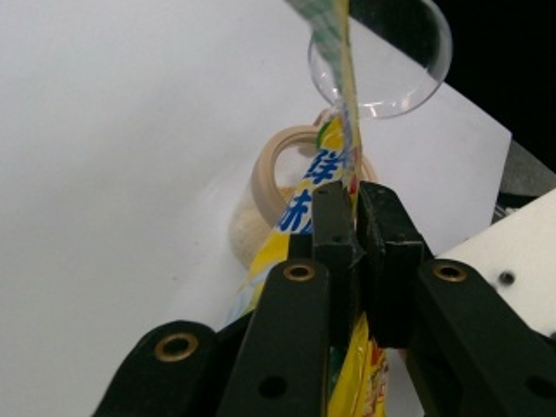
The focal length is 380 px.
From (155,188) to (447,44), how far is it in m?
0.222

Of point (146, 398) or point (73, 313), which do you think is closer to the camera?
point (146, 398)

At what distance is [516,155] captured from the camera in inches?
57.10

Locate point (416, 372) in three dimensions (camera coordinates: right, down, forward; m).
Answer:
(0.028, 0.034, 0.075)

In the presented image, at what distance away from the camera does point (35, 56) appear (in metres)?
0.314

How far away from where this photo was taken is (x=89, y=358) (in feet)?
0.777

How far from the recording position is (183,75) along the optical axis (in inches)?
13.70

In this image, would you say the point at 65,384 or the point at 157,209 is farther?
the point at 157,209

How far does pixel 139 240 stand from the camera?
10.84 inches

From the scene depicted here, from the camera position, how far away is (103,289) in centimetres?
25.5

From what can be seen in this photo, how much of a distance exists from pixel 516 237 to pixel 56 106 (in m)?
0.318

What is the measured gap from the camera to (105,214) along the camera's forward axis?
277 mm

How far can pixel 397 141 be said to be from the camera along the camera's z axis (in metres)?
0.391

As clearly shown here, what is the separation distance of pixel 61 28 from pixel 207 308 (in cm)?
26.4

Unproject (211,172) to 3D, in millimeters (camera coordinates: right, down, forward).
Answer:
(-54, -29, 314)

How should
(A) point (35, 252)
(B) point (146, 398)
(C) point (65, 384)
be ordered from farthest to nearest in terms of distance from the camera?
(A) point (35, 252)
(C) point (65, 384)
(B) point (146, 398)

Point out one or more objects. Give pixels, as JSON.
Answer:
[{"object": "pouch", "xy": [292, 216]}, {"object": "lid", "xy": [391, 72]}, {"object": "jar", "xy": [280, 174]}]
